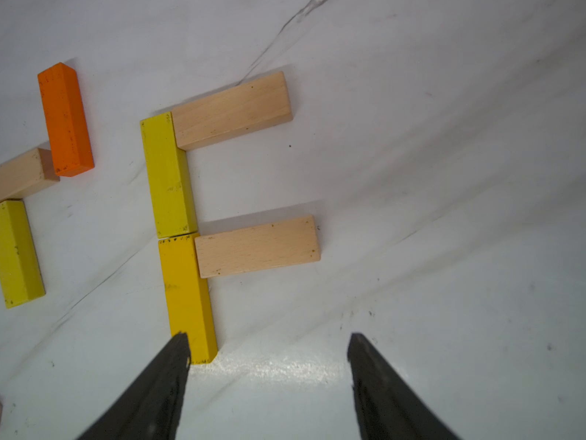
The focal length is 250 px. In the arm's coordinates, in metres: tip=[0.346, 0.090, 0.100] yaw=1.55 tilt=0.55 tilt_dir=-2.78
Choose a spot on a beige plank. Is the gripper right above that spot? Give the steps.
Beige plank: pixel (280, 244)
Going straight down, the gripper lands at: (294, 290)
Gap right in the picture ≈ -0.008 m
Gap up in the picture ≈ 0.032 m
Picture right, in the arm's axes = (cos(yaw), sin(yaw)) = (cos(1.55), sin(1.55)) = (0.021, 1.000)
Picture up, in the arm's axes = (-sin(yaw), cos(yaw)) = (-1.000, 0.021)
Move = gap right × picture right + gap up × picture up = -0.008 × (0.021, 1.000) + 0.032 × (-1.000, 0.021) = (-0.032, -0.007) m
New position = tip + move = (0.346, 0.090) + (-0.032, -0.007) = (0.314, 0.083) m
Length of the move = √((-0.032)² + (-0.007)²) = 0.033 m
Lined up (within 0.02 m)? 0.033 ≥ 0.02, so no
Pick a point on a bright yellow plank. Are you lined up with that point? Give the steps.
Bright yellow plank: pixel (168, 167)
Going straight down, the gripper lands at: (294, 290)
Gap right in the picture ≈ -0.095 m
Gap up in the picture ≈ 0.084 m
Picture right, in the arm's axes = (cos(yaw), sin(yaw)) = (cos(1.55), sin(1.55)) = (0.021, 1.000)
Picture up, in the arm's axes = (-sin(yaw), cos(yaw)) = (-1.000, 0.021)
Move = gap right × picture right + gap up × picture up = -0.095 × (0.021, 1.000) + 0.084 × (-1.000, 0.021) = (-0.086, -0.093) m
New position = tip + move = (0.346, 0.090) + (-0.086, -0.093) = (0.260, -0.003) m
Length of the move = √((-0.086)² + (-0.093)²) = 0.127 m
Lined up (within 0.02 m)? 0.127 ≥ 0.02, so no
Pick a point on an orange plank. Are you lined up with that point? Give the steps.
Orange plank: pixel (67, 127)
Going straight down, the gripper lands at: (294, 290)
Gap right in the picture ≈ -0.192 m
Gap up in the picture ≈ 0.119 m
Picture right, in the arm's axes = (cos(yaw), sin(yaw)) = (cos(1.55), sin(1.55)) = (0.021, 1.000)
Picture up, in the arm's axes = (-sin(yaw), cos(yaw)) = (-1.000, 0.021)
Move = gap right × picture right + gap up × picture up = -0.192 × (0.021, 1.000) + 0.119 × (-1.000, 0.021) = (-0.123, -0.190) m
New position = tip + move = (0.346, 0.090) + (-0.123, -0.190) = (0.223, -0.100) m
Length of the move = √((-0.123)² + (-0.190)²) = 0.226 m
Lined up (within 0.02 m)? 0.226 ≥ 0.02, so no
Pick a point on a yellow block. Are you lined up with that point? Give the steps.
Yellow block: pixel (8, 224)
Going straight down, the gripper lands at: (294, 290)
Gap right in the picture ≈ -0.258 m
Gap up in the picture ≈ 0.042 m
Picture right, in the arm's axes = (cos(yaw), sin(yaw)) = (cos(1.55), sin(1.55)) = (0.021, 1.000)
Picture up, in the arm's axes = (-sin(yaw), cos(yaw)) = (-1.000, 0.021)
Move = gap right × picture right + gap up × picture up = -0.258 × (0.021, 1.000) + 0.042 × (-1.000, 0.021) = (-0.047, -0.257) m
New position = tip + move = (0.346, 0.090) + (-0.047, -0.257) = (0.299, -0.167) m
Length of the move = √((-0.047)² + (-0.257)²) = 0.261 m
Lined up (within 0.02 m)? 0.261 ≥ 0.02, so no
